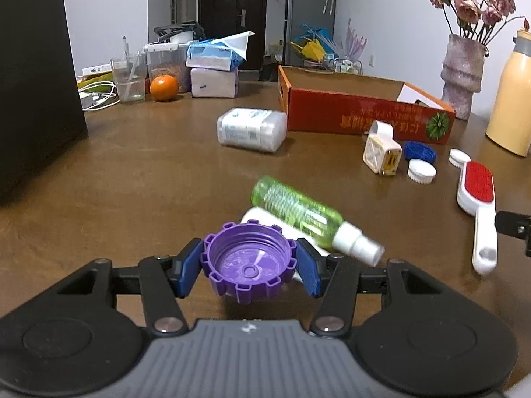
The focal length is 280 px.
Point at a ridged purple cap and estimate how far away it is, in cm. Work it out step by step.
Position in the image: (250, 264)
Opposite edges: (203, 266), (295, 258)
Size in pixels = sqrt((295 - 203)**2 + (266 - 258)**2) = 92 px
Actual size ~ 4.6 cm
Distance = focal length * actual size / size in pixels = 280 * 4.6 / 92 = 14.0 cm
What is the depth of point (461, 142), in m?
0.463
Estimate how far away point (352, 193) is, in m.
0.295
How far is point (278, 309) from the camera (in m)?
0.175
